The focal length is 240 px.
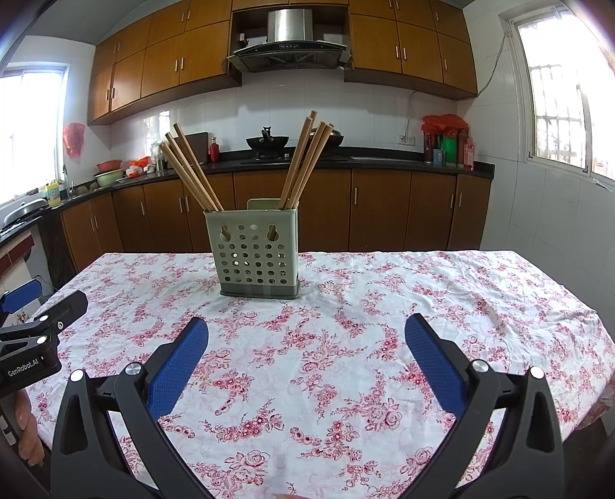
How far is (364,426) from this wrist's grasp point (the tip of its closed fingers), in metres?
0.144

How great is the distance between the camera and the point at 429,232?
1.580 m

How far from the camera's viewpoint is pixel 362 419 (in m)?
0.178

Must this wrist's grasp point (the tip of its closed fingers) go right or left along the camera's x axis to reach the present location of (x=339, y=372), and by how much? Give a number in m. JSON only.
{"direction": "right", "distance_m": 0.035}

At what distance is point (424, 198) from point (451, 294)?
1320mm

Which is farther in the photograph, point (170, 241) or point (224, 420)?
point (170, 241)

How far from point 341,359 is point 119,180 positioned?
2.376 m

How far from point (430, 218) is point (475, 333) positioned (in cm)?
146.9

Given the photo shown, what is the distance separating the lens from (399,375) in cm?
22.3

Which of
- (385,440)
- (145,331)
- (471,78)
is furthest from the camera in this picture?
(471,78)

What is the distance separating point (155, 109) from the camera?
1688mm

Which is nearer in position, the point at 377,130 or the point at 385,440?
the point at 385,440

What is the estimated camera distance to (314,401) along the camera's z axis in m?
0.201

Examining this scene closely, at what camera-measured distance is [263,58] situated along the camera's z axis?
1.304 m

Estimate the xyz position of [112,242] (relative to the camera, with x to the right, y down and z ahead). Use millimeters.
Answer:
(-1632, -61, 1495)

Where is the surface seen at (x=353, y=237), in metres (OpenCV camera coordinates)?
(0.317, -0.084, 1.599)

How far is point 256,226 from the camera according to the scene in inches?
12.64

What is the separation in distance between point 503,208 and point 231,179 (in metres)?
1.961

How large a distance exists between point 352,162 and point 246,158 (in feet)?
3.192

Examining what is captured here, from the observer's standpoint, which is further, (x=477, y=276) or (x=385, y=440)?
(x=477, y=276)

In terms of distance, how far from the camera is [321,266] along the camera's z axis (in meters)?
0.463

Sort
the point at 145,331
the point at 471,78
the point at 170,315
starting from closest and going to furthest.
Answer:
1. the point at 145,331
2. the point at 170,315
3. the point at 471,78

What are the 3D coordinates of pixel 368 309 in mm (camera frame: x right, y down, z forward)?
(91, 90, 340)

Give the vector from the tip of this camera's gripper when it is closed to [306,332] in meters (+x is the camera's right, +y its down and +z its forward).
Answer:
(-0.002, 0.072, 0.168)

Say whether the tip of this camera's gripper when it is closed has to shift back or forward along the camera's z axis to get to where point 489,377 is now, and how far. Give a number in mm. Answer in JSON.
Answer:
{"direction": "back", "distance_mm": 75}

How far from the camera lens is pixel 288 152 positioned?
5.379 feet

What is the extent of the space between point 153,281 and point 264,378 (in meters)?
0.320
